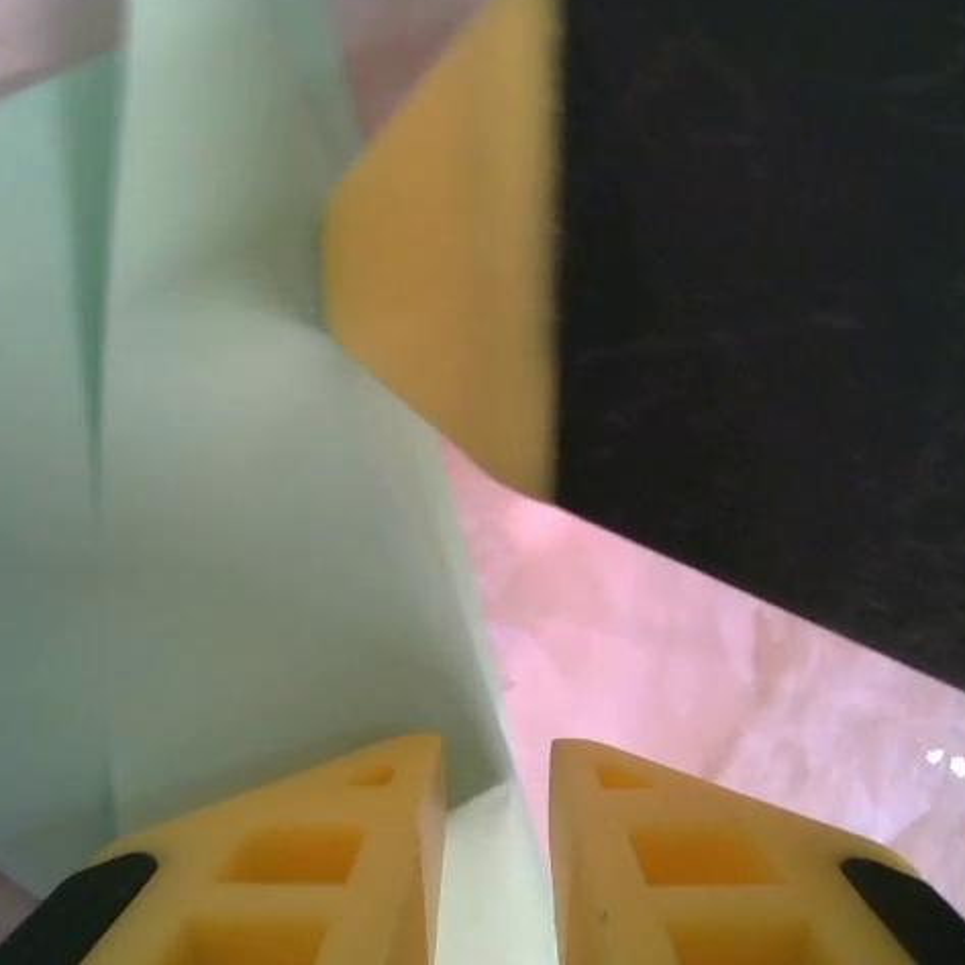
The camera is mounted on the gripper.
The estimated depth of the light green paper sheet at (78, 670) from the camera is 7 cm.
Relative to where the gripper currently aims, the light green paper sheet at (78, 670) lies 4 cm to the left and 2 cm up.
